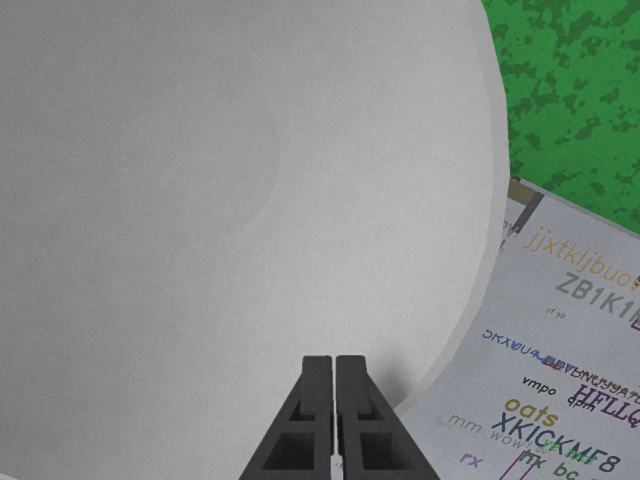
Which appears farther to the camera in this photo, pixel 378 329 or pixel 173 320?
pixel 173 320

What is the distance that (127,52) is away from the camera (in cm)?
14.5

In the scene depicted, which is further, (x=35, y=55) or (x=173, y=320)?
(x=173, y=320)

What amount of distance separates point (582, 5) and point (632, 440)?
157 mm

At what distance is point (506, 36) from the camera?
147 millimetres

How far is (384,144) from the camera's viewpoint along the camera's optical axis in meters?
0.135

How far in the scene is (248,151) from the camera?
0.515 ft

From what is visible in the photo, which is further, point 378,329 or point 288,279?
point 288,279

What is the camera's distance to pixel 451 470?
0.626 ft

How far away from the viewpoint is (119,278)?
0.553ft

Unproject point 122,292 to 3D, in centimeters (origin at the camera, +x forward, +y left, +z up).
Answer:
(16.8, 7.0, -1.9)

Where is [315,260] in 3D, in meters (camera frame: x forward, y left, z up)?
(0.159, 0.002, -0.007)

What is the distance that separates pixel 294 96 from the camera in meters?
0.148

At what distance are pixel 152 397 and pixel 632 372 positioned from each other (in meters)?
0.166

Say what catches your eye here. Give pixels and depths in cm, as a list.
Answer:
- book [583, 357]: 16.9 cm
- bowl [176, 219]: 16.7 cm

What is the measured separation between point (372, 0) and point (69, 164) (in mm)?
111

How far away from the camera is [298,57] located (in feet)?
0.460

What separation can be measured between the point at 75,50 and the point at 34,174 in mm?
43
